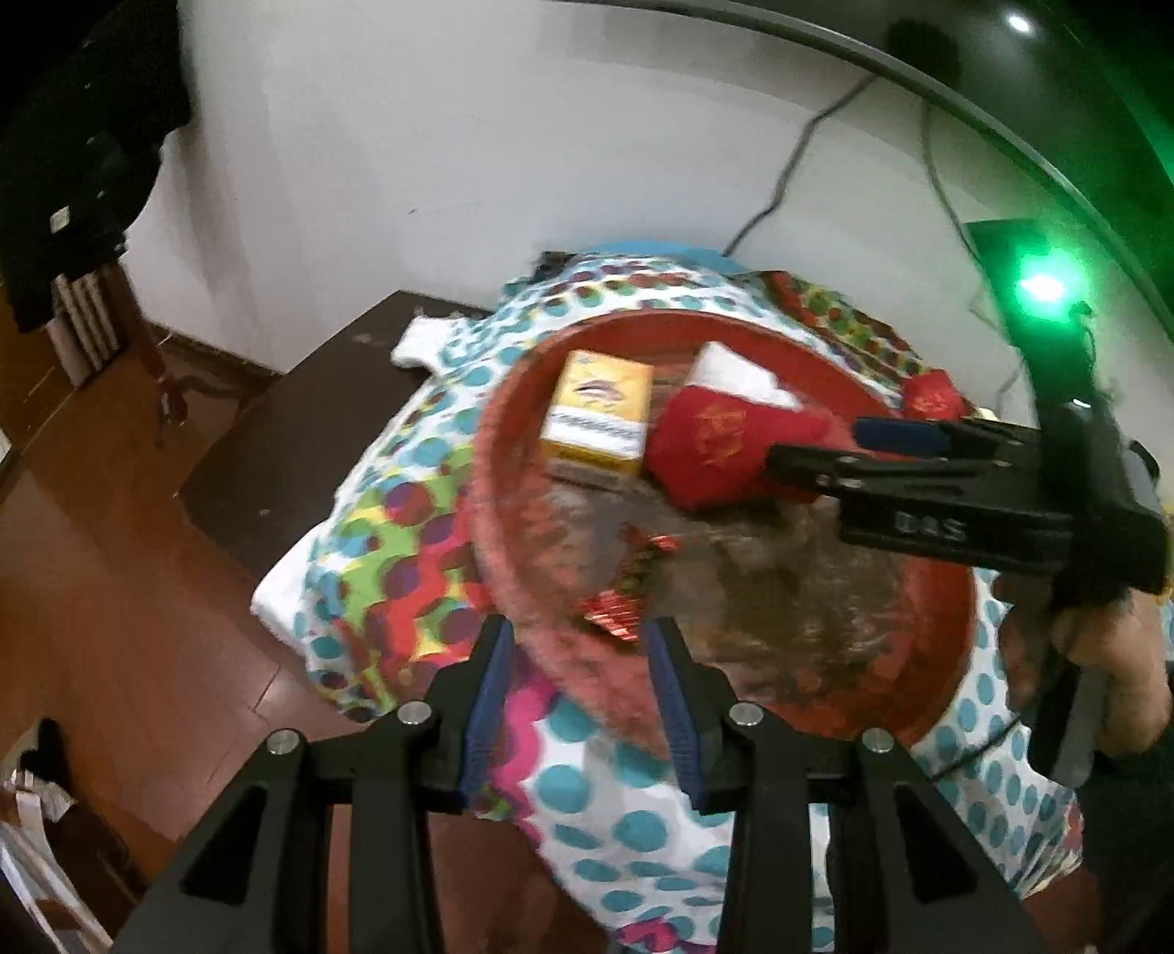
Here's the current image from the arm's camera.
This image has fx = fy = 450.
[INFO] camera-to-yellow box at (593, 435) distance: 23.7 cm.
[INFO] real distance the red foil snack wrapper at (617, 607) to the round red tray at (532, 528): 6.6 cm.
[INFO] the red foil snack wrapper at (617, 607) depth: 19.5 cm.
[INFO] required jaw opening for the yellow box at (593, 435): 5.5 cm.
